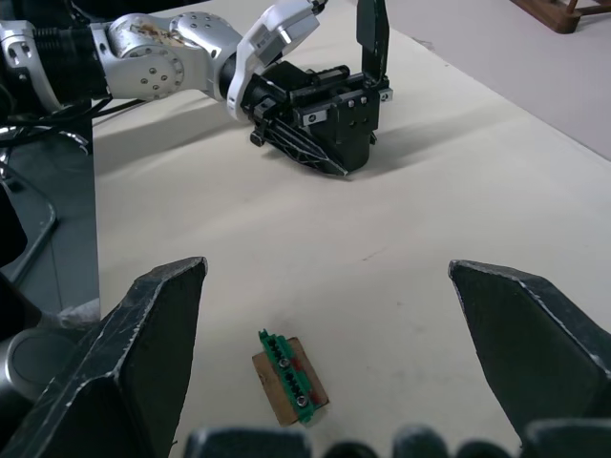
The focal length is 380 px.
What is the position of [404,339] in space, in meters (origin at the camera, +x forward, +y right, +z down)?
(0.204, 0.053, 0.062)

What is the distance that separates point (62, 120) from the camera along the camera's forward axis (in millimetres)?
314

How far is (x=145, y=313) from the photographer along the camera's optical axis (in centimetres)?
6.7

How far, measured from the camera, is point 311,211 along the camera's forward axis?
278 millimetres

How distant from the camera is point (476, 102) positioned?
14.18 inches

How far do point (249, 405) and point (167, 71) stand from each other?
25.8cm

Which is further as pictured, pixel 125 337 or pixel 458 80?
pixel 458 80

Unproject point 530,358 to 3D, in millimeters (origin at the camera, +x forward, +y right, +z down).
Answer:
(72, 43, 26)

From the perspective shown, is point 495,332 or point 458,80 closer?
point 495,332

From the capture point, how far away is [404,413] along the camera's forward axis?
0.585ft

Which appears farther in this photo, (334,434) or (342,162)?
(342,162)

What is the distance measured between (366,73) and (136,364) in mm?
261

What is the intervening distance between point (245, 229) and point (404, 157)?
0.14 meters

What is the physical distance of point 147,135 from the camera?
370mm

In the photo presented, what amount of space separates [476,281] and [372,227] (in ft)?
0.56

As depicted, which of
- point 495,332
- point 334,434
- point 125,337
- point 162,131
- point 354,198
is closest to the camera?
point 125,337

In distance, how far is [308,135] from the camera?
0.29m

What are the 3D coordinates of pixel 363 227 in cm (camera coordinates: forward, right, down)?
(26.3, 3.9, 0.1)

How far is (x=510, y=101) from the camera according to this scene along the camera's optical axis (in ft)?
1.17

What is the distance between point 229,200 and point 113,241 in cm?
9.0

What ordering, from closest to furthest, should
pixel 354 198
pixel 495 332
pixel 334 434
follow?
1. pixel 495 332
2. pixel 334 434
3. pixel 354 198

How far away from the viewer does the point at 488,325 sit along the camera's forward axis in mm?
86

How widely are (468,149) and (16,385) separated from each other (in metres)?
0.42
